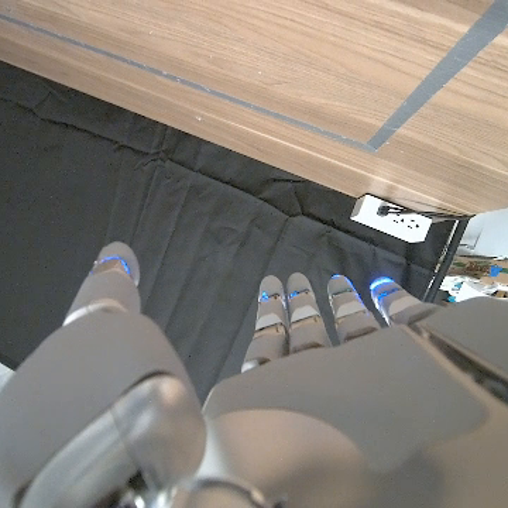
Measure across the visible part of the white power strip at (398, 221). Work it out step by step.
Physical span ~ 15.1 cm
Opposite edges: (356, 205), (427, 233)
Span in the image = sqrt((427 - 356)**2 + (233 - 205)**2) = 76 px
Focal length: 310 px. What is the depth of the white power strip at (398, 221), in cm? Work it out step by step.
Distance = focal length * physical span / span in the image = 310 * 15.1 / 76 = 61.6 cm
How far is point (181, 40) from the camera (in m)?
0.387
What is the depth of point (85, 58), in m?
0.577
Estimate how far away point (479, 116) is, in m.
0.303
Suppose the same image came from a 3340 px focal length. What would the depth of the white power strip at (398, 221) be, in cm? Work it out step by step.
Distance = focal length * physical span / span in the image = 3340 * 15.1 / 76 = 663.6 cm
